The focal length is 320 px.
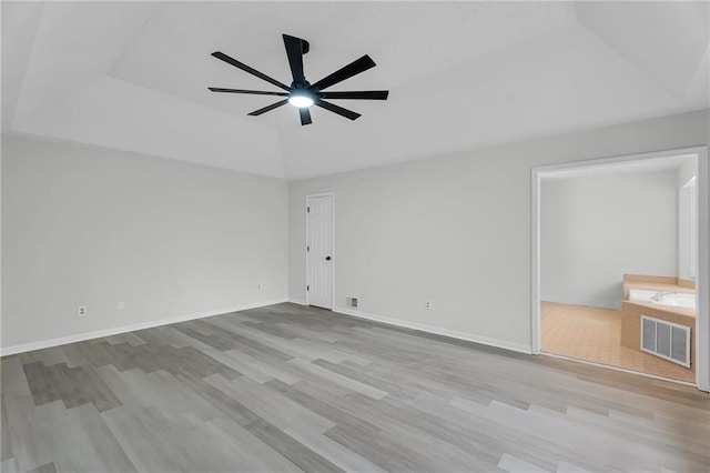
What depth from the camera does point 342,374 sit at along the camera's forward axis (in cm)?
331

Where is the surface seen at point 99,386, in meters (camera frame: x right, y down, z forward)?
(-2.43, 1.43, 3.02)

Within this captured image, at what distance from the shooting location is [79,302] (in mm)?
4359

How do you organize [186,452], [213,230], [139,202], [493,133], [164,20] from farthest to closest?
[213,230]
[139,202]
[493,133]
[164,20]
[186,452]

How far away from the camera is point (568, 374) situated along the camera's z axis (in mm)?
3301

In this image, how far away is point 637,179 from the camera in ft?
20.6

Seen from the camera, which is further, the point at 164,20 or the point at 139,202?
the point at 139,202

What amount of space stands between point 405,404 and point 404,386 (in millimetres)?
327

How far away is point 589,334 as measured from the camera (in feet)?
15.5

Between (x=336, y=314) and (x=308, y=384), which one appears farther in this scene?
(x=336, y=314)

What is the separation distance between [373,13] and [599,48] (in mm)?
1995

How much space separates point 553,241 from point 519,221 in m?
4.05

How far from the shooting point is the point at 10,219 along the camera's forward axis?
12.7 feet

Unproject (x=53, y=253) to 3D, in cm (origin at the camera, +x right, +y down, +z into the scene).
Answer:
(-394, 23, 417)

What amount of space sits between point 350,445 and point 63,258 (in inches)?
178

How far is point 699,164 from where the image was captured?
3021 mm

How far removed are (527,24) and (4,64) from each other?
13.3 ft

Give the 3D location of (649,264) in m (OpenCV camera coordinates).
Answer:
(5.67, 0.54, 6.12)

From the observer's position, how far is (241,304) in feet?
20.3

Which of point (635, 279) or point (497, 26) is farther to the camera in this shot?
point (635, 279)

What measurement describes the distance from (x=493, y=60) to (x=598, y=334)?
4201 mm

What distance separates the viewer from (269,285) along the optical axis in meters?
6.68

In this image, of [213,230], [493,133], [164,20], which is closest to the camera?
[164,20]
